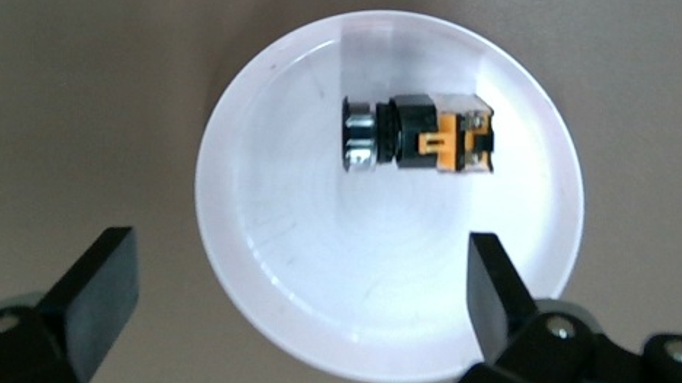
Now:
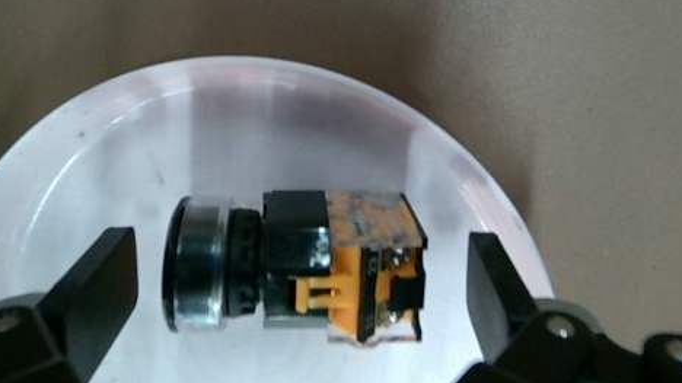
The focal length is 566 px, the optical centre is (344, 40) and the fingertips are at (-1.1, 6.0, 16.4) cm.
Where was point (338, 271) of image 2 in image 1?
[443, 130]
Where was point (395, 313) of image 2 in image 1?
[477, 156]
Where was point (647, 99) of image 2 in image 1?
[633, 29]
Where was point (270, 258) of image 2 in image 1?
[403, 123]
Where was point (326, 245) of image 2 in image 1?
[435, 116]
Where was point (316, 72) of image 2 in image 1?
[421, 17]
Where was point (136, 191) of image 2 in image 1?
[307, 101]
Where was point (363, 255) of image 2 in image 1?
[457, 120]
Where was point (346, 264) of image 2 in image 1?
[447, 126]
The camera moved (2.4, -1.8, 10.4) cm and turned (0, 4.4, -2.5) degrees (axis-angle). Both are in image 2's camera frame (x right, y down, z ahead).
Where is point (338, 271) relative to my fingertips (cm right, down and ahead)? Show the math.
Match in image 1: (443, 130)
Lens distortion: small
With the camera's turn undone = (443, 130) rotated by (0, -4.4, 2.5) degrees = (395, 132)
Shift in y = 132 - 271 = -139 px
Pixels from centre = 132 - 40 = 92 px
Depth = (focal length · move down - pixels from centre · move ahead) / shift = (566 · (-1.8) - 92 · 10.4) / (-139) = (-1018.8 - 956.8) / (-139) = -1975.6 / (-139) = 14.2 cm
Right of the camera = (x - centre x) · depth / focal length = (338 - 344) · 14.2 / 566 = -0.2 cm
Down from the camera = (y - centre y) · depth / focal length = (271 - 40) · 14.2 / 566 = 5.8 cm
From the fingertips = (right, down, depth) - fingertips = (-0.2, 5.8, 14.2) - (-1.1, 6.0, 16.4) = (0.9, -0.2, -2.2) cm
If I closed now, would that point be between the fingertips? yes
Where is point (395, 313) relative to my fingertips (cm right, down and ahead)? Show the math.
Match in image 1: (477, 156)
Lens distortion: small
With the camera's turn undone = (477, 156) rotated by (0, -4.4, 2.5) degrees = (427, 159)
Shift in y = 159 - 313 = -154 px
Pixels from centre = 159 - 40 = 119 px
Depth = (focal length · move down - pixels from centre · move ahead) / shift = (566 · (-1.8) - 119 · 10.4) / (-154) = (-1018.8 - 1237.6) / (-154) = -2256.4 / (-154) = 14.7 cm
Right of the camera = (x - centre x) · depth / focal length = (395 - 344) · 14.7 / 566 = 1.3 cm
Down from the camera = (y - centre y) · depth / focal length = (313 - 40) · 14.7 / 566 = 7.1 cm
From the fingertips = (right, down, depth) - fingertips = (1.3, 7.1, 14.7) - (-1.1, 6.0, 16.4) = (2.4, 1.1, -1.7) cm
If I closed now, would that point be between the fingertips? maybe
